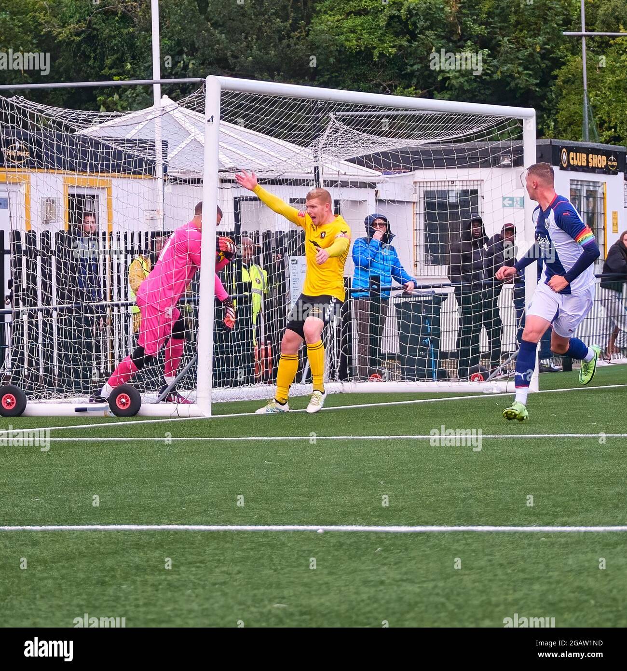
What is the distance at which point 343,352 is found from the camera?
1430 centimetres

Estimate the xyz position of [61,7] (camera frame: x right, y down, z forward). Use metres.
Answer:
(-9.57, -12.43, 44.97)

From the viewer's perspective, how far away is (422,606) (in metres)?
3.55

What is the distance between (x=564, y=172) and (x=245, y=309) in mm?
6885

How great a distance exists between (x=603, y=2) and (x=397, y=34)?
24.9ft

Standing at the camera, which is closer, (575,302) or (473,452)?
(473,452)

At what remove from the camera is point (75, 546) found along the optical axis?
182 inches

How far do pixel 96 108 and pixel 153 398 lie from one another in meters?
31.3

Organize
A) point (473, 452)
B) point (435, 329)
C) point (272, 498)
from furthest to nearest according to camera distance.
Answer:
point (435, 329) > point (473, 452) > point (272, 498)

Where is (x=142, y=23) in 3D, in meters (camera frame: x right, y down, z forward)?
(-5.99, -10.89, 41.34)

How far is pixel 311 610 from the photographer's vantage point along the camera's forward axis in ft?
11.6

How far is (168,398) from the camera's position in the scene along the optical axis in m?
11.9

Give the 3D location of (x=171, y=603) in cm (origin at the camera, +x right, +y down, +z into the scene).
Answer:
(-44, 83, 368)

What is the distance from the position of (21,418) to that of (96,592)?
23.6 ft

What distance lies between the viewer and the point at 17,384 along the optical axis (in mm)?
12680

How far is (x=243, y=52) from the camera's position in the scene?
40875mm

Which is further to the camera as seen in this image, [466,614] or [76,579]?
[76,579]

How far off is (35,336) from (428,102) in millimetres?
4931

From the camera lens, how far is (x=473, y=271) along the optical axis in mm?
14508

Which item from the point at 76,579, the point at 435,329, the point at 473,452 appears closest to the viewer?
the point at 76,579

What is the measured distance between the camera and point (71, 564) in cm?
430

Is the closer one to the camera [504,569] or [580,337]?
[504,569]

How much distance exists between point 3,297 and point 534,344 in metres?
7.11
